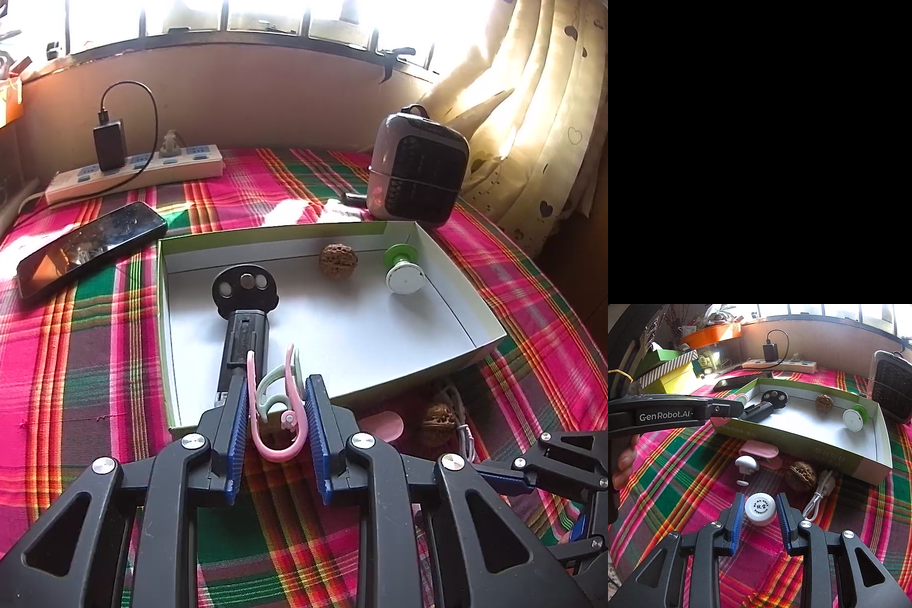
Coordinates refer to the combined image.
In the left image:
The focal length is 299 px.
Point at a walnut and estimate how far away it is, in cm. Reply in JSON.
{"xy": [337, 261], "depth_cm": 23.5}
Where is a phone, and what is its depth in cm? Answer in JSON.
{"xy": [91, 247], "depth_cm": 24.0}
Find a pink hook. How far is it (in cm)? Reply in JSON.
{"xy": [275, 453], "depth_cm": 10.2}
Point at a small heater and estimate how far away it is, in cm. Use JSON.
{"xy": [418, 168], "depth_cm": 27.2}
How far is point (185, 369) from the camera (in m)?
0.181
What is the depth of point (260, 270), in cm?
21.6
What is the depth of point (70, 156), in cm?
39.9
